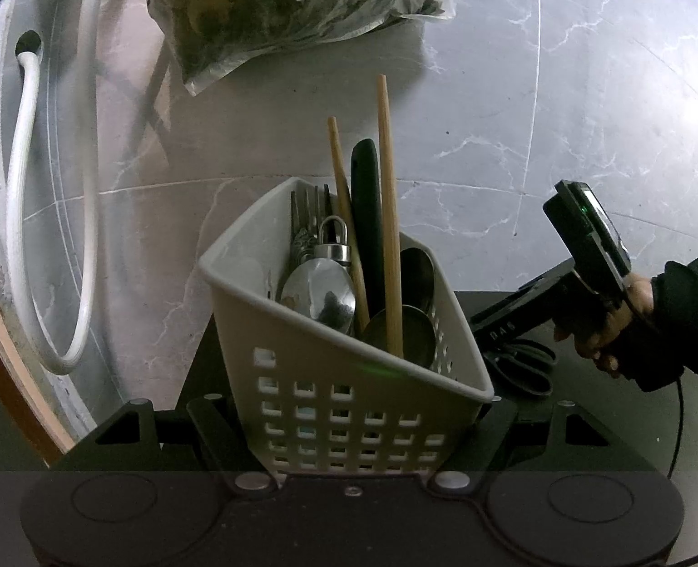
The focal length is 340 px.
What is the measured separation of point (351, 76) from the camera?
0.301 meters

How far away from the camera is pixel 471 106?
0.323 m

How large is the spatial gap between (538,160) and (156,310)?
52.8 cm

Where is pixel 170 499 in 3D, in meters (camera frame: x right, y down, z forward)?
(-0.033, 0.039, 0.046)

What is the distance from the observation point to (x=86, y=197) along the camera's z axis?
0.278 metres

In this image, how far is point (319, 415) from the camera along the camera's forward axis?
0.091 metres

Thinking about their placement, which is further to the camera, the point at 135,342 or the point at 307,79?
the point at 135,342

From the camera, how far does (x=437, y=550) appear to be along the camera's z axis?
3.8cm

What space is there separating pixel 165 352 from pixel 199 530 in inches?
18.21

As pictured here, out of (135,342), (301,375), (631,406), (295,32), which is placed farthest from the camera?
(135,342)

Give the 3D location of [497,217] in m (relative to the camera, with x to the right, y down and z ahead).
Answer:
(0.184, -0.084, 0.388)

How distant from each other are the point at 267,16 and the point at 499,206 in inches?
13.01

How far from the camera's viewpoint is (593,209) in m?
0.183

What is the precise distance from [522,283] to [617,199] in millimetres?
215

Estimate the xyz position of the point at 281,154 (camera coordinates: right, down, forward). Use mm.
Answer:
(-71, -135, 333)

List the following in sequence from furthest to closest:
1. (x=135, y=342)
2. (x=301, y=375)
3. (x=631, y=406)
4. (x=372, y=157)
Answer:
(x=135, y=342), (x=631, y=406), (x=372, y=157), (x=301, y=375)

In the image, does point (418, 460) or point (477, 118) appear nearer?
point (418, 460)

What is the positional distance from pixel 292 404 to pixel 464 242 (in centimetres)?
36.0

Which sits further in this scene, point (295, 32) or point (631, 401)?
point (631, 401)

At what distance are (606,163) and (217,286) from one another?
51.8cm

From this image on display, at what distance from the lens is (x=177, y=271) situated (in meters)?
0.380

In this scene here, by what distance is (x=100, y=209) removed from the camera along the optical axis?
1.076 ft

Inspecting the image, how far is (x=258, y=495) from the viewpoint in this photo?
51mm
